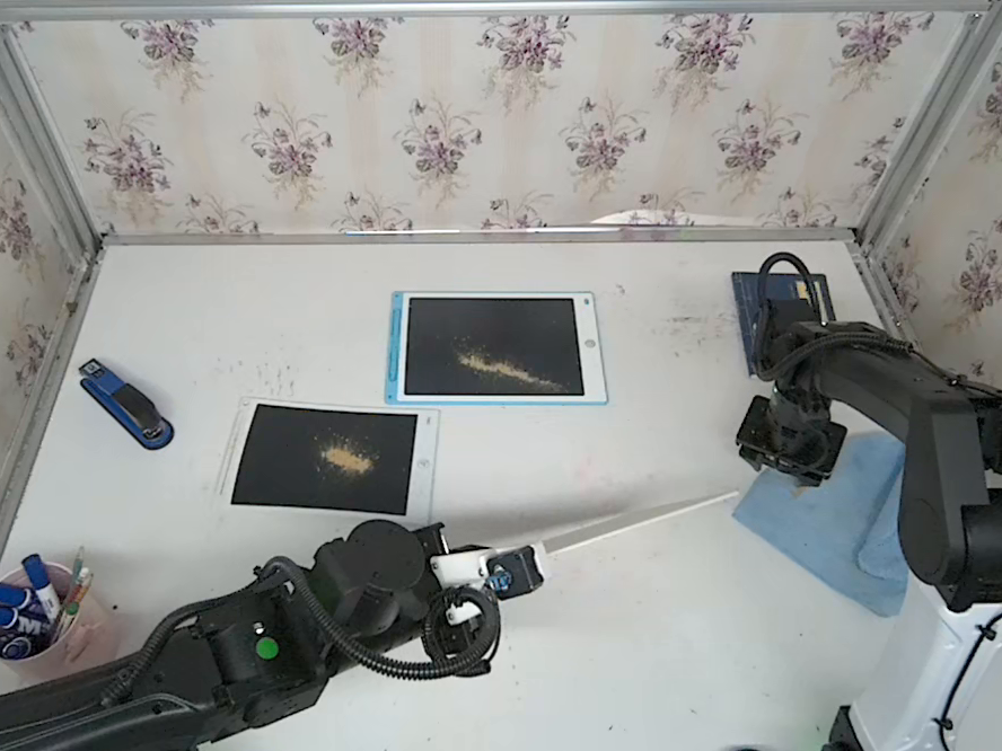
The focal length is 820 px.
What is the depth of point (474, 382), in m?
1.074
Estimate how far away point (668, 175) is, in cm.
122.5
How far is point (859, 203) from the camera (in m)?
1.255
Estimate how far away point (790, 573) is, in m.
0.916
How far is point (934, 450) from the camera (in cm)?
53.4
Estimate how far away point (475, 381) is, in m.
1.074
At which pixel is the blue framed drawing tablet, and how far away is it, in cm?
(501, 347), 110.6 cm
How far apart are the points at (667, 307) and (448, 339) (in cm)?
31.5
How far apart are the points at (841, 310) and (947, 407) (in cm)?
63.9
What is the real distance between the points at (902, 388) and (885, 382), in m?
0.024
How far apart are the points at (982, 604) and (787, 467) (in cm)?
35.3
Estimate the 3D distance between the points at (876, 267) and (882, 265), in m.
0.010
